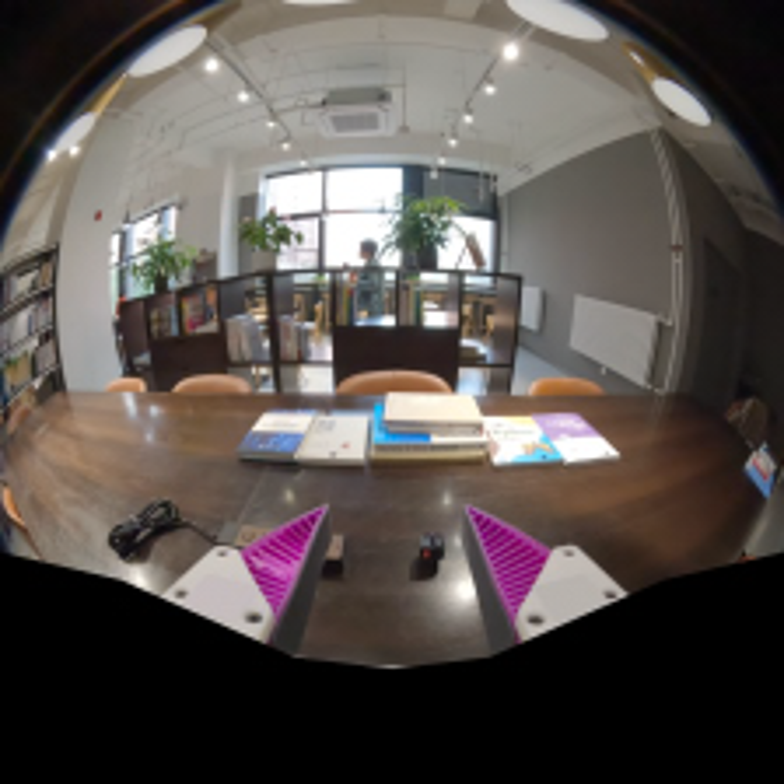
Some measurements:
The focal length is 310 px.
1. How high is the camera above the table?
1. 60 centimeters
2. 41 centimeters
2
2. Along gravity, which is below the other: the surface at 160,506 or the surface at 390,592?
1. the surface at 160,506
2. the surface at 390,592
2
